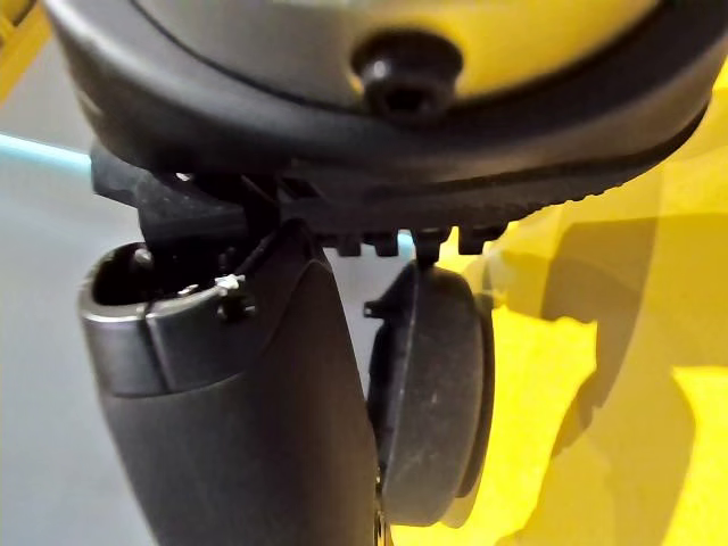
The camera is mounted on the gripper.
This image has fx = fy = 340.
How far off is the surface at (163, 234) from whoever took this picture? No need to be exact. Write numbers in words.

Sixty-four millimetres

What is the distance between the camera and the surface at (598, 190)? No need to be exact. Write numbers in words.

Sixty-nine millimetres

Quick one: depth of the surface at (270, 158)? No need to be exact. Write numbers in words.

Fifty-seven millimetres

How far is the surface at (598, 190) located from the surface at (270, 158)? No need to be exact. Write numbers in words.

Sixty-three millimetres

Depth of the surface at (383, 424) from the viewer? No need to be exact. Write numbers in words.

One hundred twenty-eight millimetres

